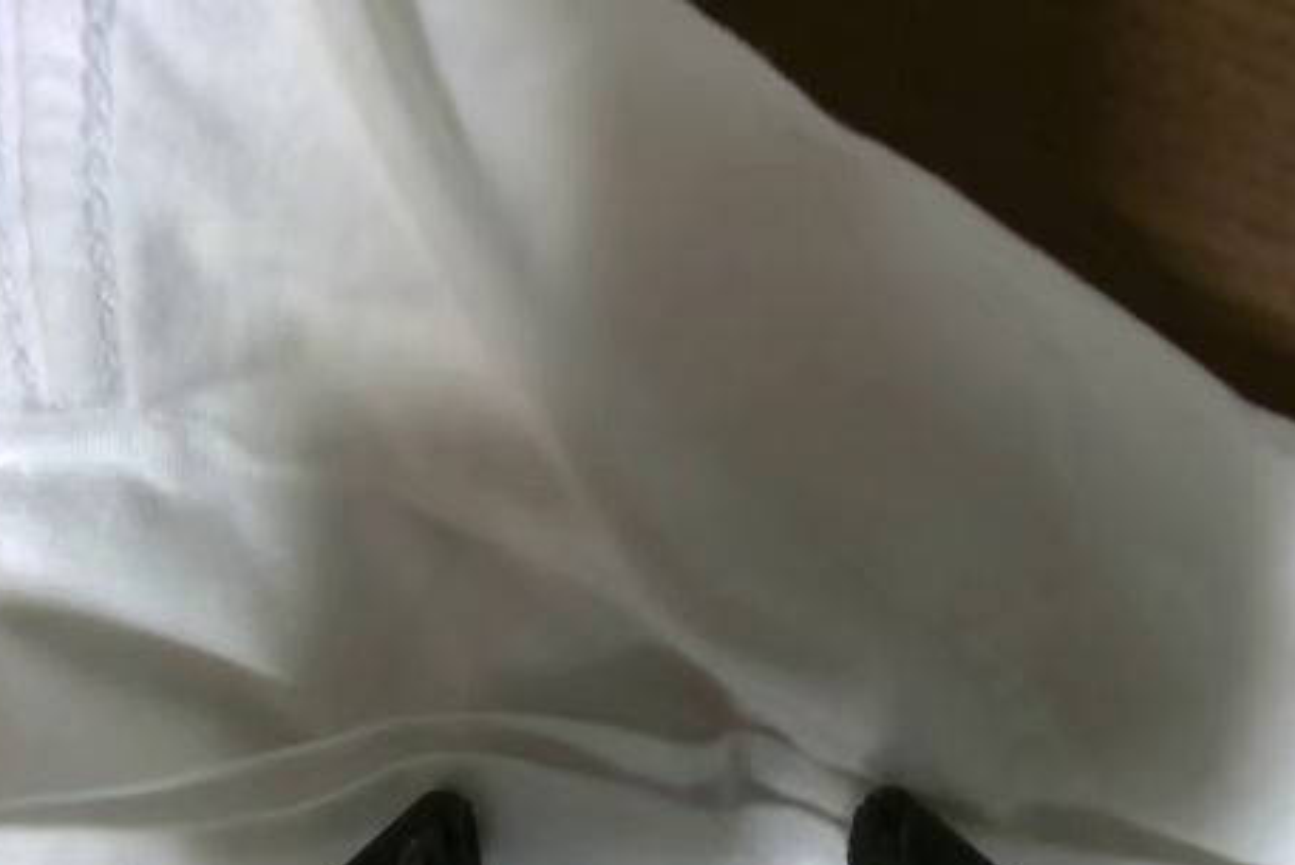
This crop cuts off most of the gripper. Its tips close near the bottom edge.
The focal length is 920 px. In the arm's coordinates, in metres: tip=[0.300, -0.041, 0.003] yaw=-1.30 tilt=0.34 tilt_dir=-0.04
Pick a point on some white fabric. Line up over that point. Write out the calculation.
White fabric: pixel (494, 435)
Where the gripper would land: (652, 803)
Offset right in the picture: about -0.018 m
Offset up in the picture: about 0.041 m
Picture right, in the arm's axes = (cos(yaw), sin(yaw)) = (cos(-1.30), sin(-1.30)) = (0.267, -0.964)
Picture up, in the arm's axes = (-sin(yaw), cos(yaw)) = (0.964, 0.267)
Move = offset right * picture right + offset up * picture up = -0.018 * (0.267, -0.964) + 0.041 * (0.964, 0.267) = (0.035, 0.028) m
New position = tip + move = (0.300, -0.041) + (0.035, 0.028) = (0.335, -0.013) m
Distance to move = sqrt(0.035^2 + 0.028^2) = 0.045 m
Lined up already (within 0.02 m)? 0.045 >= 0.02, so no
